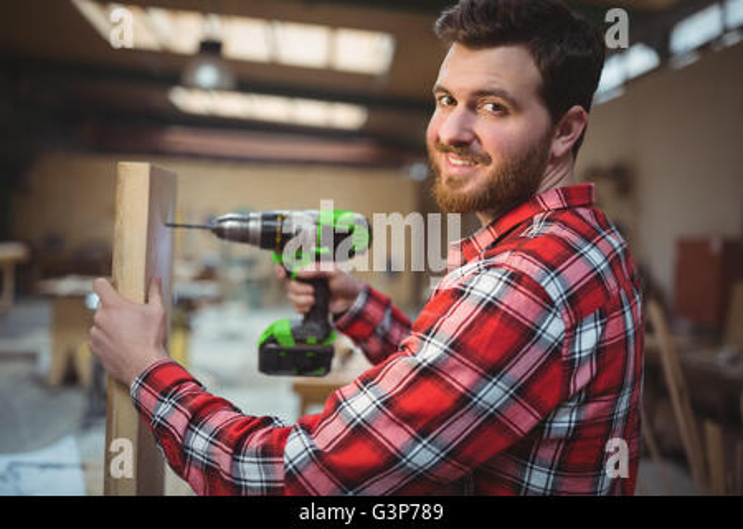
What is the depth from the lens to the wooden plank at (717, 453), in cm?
159.6
